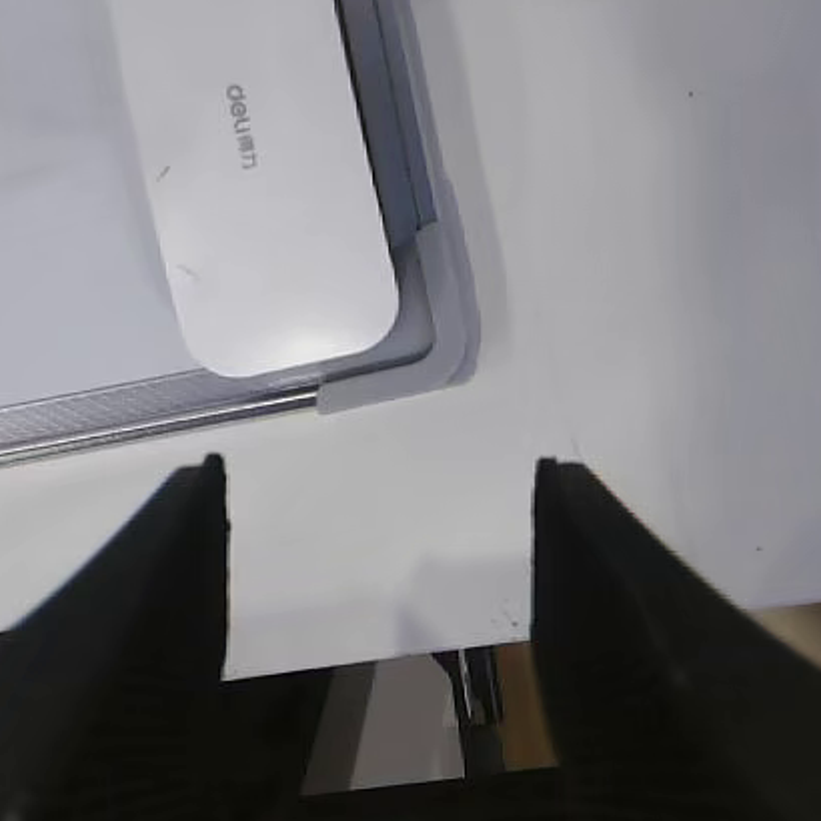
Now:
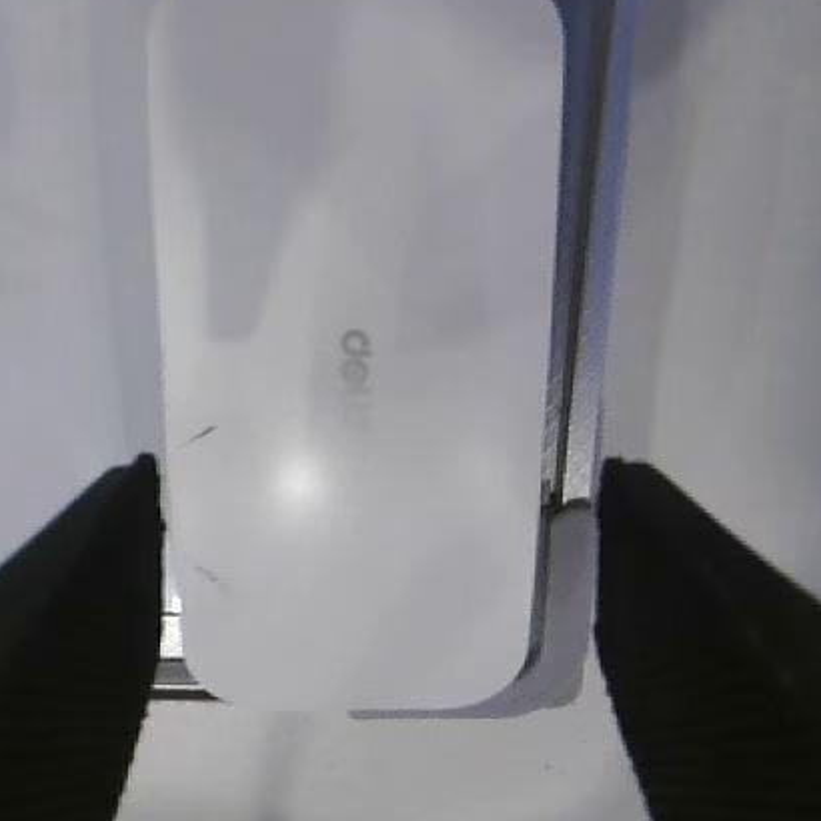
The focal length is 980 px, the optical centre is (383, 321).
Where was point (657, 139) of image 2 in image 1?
out of view
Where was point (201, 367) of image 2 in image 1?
[155, 132]
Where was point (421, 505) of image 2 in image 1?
[300, 188]
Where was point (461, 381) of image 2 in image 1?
[301, 102]
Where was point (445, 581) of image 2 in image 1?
[329, 239]
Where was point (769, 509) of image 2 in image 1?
[582, 213]
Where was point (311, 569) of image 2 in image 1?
[246, 249]
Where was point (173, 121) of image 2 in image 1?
[117, 3]
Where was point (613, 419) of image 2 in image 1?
[455, 176]
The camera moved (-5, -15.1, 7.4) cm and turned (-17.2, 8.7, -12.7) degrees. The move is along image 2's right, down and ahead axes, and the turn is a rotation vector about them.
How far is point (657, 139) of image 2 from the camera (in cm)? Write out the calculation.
Same point in image 1: out of view, so can't triangulate
Depth by eye ≈ 18.3 cm
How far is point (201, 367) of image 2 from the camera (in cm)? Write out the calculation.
Same point in image 1: (155, 132)
Lens distortion: small
Without the rotation = (155, 132) rotated by (17.2, -8.7, 12.7) degrees = (44, -295)
Parallax in y = -295 − 367 = -662 px
Pixels from centre = -295 − 321 = -616 px
Depth = (focal length × move down − pixels from centre × move ahead) / parallax = (980 × (-15.1) − (-616) × 7.4) / (-662) = (-14798 − (-4558.4)) / (-662) = -10239.6 / (-662) = 15.5 cm
